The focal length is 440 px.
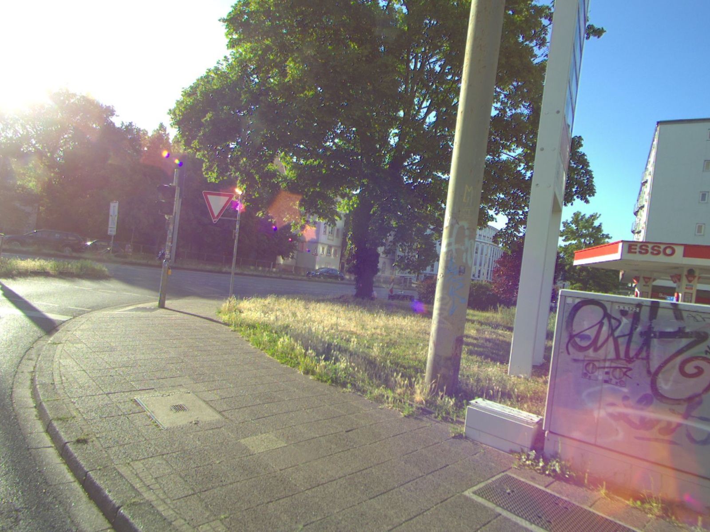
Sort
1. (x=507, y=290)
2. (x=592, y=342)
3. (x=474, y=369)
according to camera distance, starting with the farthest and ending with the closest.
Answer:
(x=507, y=290)
(x=474, y=369)
(x=592, y=342)

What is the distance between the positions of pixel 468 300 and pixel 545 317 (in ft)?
11.2

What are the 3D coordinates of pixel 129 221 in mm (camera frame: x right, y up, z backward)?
(-21216, 4018, -40802)

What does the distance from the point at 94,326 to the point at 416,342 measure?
5.61 m

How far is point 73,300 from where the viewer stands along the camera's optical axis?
417 inches

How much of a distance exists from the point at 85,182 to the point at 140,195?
8.61 m

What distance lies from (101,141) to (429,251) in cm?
4899

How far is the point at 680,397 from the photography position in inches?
123

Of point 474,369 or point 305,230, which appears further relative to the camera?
point 305,230

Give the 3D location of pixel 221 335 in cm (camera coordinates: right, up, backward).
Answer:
(-232, -116, -750)

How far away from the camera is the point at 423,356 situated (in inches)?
264

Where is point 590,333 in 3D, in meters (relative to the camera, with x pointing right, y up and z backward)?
(1.84, -0.51, -3.46)

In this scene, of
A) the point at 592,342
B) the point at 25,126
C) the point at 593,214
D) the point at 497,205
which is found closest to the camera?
the point at 592,342

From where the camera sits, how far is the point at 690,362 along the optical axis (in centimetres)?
308

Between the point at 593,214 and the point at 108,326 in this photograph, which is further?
the point at 593,214

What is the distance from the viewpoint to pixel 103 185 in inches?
1841

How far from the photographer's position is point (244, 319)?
883 centimetres

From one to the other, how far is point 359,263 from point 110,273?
11812 millimetres

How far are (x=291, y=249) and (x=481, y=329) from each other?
4830 centimetres

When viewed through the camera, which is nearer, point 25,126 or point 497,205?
point 497,205

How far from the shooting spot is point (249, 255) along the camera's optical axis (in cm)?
5972

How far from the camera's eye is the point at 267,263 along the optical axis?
63.0 meters

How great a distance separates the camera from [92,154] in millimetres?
48824
